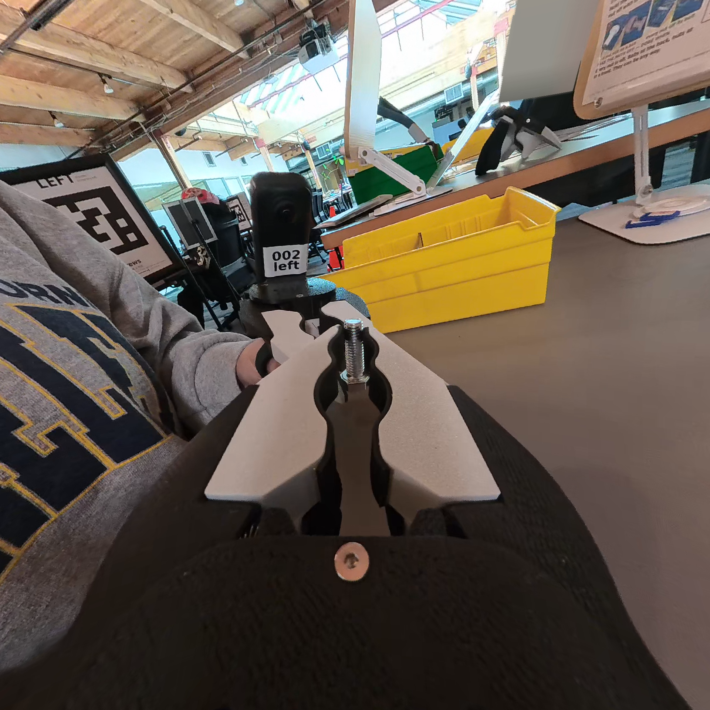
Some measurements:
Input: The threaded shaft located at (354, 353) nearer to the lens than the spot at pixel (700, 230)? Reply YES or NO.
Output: YES.
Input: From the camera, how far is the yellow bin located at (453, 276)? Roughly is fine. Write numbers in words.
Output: Thirteen inches.
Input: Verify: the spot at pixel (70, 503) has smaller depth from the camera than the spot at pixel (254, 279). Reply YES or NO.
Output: YES.
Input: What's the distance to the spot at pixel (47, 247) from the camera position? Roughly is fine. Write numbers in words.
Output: Twelve inches.
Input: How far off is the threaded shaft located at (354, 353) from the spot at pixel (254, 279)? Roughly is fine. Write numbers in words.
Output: One hundred seventeen inches.
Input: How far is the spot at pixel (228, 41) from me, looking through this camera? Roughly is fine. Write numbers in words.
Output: One hundred sixty-three inches.
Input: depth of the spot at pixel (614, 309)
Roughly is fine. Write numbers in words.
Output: Twelve inches.
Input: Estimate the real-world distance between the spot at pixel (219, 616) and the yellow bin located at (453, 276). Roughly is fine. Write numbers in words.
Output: Fourteen inches.
